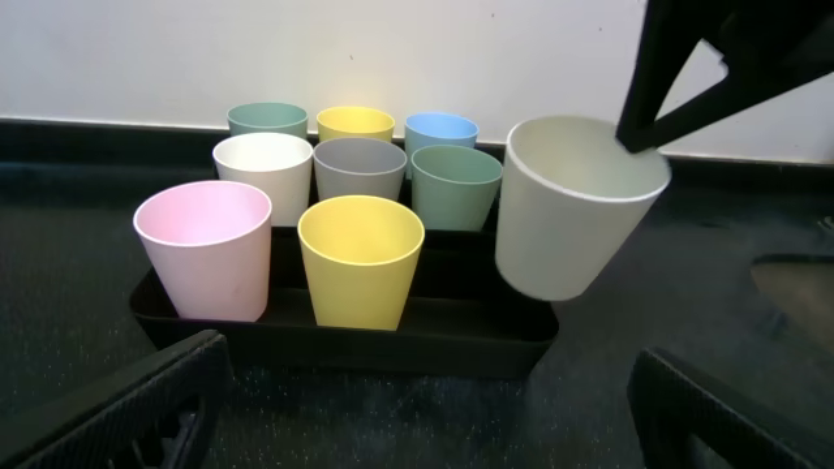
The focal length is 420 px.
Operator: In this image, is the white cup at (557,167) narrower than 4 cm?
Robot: nope
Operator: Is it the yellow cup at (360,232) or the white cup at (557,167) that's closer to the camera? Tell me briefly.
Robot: That's the white cup.
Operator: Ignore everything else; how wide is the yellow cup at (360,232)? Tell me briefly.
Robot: I'd estimate 6.8 cm.
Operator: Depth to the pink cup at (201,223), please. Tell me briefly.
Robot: 29.9 cm.
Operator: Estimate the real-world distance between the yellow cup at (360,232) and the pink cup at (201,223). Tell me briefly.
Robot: Roughly 11.3 cm.
